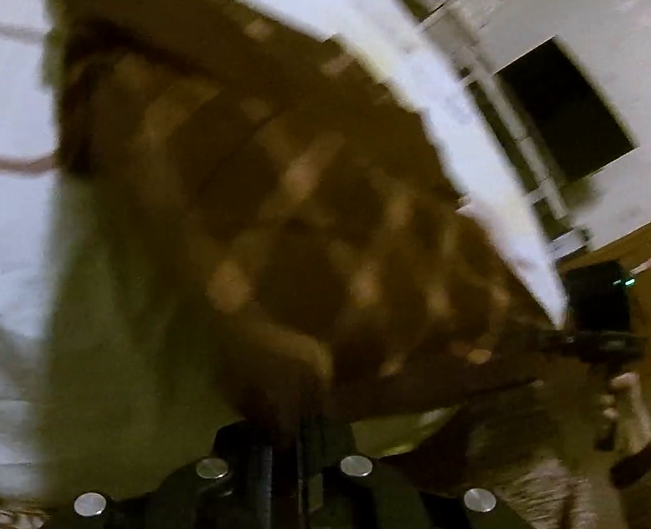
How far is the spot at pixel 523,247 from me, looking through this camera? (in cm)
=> 68.7 centimeters
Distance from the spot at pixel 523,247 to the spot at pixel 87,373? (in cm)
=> 73.6 centimeters
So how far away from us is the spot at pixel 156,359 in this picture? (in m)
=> 0.136 meters
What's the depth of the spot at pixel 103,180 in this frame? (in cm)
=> 13.8 centimeters
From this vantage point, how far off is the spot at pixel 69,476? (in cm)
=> 11.0 centimeters
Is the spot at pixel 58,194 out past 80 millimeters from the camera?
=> yes
